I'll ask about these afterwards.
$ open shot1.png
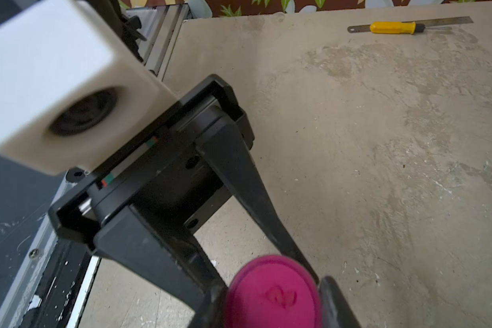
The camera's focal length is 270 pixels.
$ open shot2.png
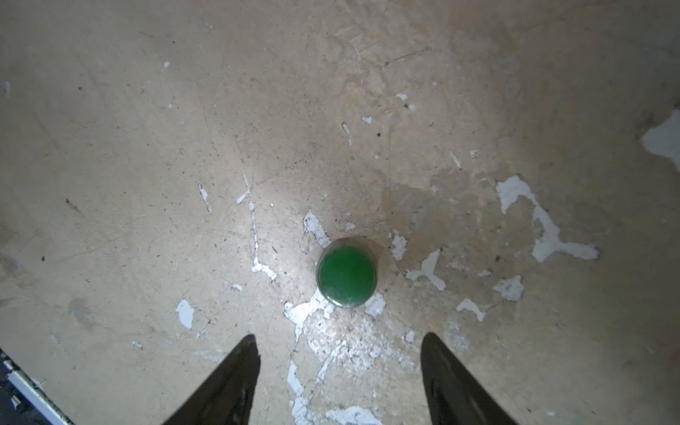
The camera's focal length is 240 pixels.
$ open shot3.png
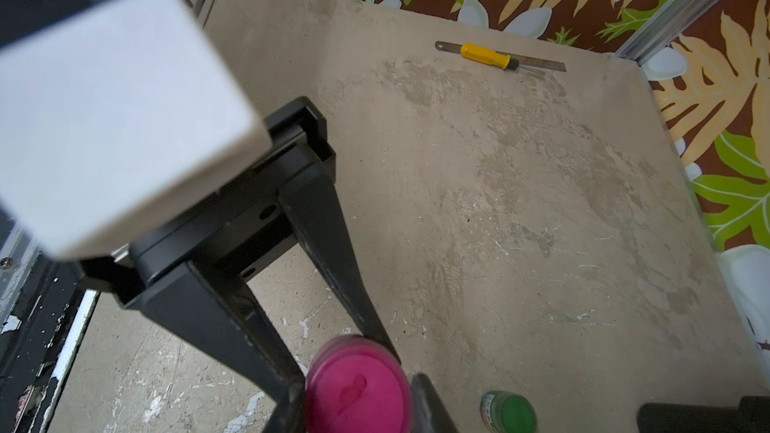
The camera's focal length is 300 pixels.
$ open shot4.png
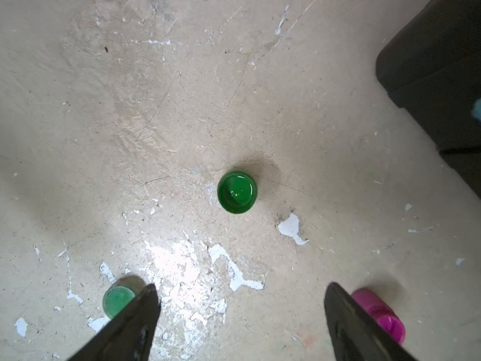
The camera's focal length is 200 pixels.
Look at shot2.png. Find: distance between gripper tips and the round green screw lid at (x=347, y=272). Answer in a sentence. I estimate 3.6 centimetres.
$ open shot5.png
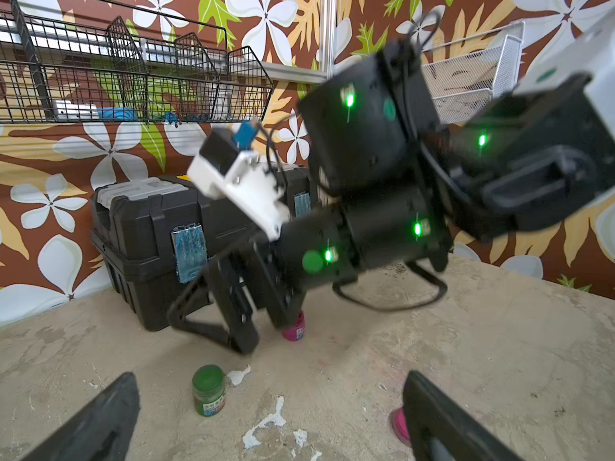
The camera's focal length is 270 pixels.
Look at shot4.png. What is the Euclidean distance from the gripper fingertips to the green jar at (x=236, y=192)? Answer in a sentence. Distance is 7.6 centimetres.
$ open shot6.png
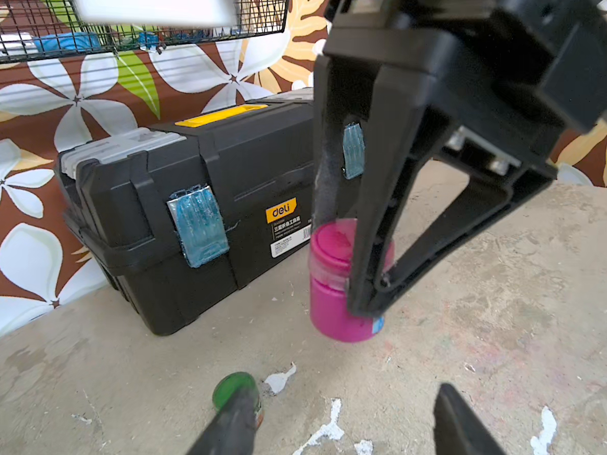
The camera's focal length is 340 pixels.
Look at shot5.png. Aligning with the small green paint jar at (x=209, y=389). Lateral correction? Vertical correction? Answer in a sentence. That's 6.5 centimetres to the left and 16.4 centimetres down.
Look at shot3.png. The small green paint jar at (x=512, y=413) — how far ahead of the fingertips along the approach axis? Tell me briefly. 9.8 centimetres in the pointing direction.
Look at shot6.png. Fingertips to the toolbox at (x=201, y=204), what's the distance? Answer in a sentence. The toolbox at (x=201, y=204) is 30.8 centimetres away.
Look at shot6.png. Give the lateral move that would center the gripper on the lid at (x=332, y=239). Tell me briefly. Something like 0.6 centimetres to the left.
